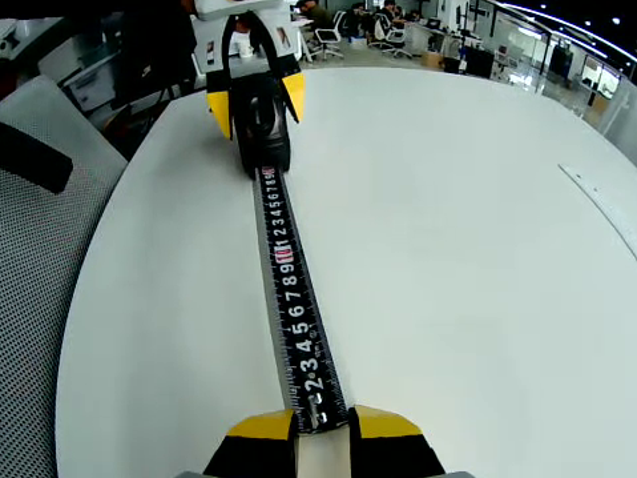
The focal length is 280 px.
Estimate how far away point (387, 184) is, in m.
0.23
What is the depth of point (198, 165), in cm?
26.5
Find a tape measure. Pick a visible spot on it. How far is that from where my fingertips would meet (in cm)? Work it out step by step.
Where the fingertips would meet: at (325, 406), depth ≈ 12.5 cm
Tape measure: at (303, 357), depth ≈ 13.4 cm
Ahead = object depth − fingertip depth = 13.4 − 12.5 = 0.9 cm
Right of the fingertips ≈ -1.0 cm
Down from the fingertips ≈ -2.3 cm
Straight-line distance = √(ahead² + right² + down²) = √(0.9² + (-1.0)² + (-2.3)²) = 2.7 cm
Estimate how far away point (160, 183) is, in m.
0.25
